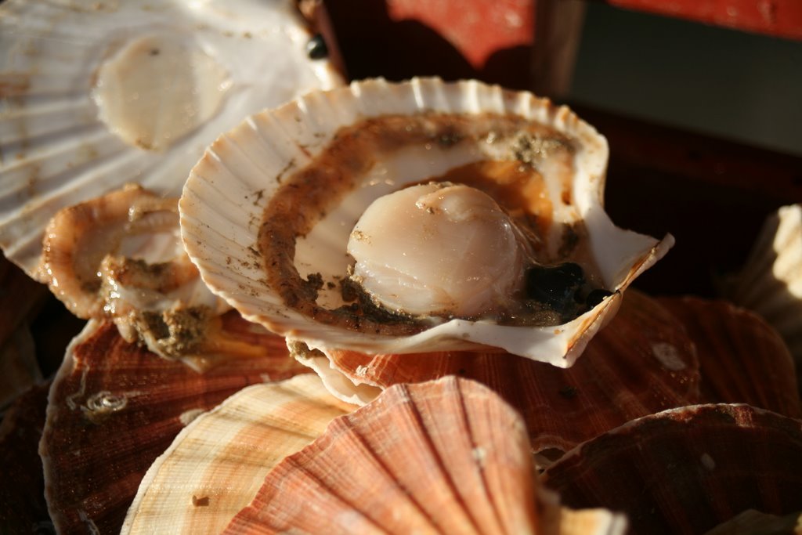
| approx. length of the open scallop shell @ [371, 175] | 4.7in |
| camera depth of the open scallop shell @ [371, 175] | 10.7in |
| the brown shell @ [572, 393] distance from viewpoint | 10.0in |
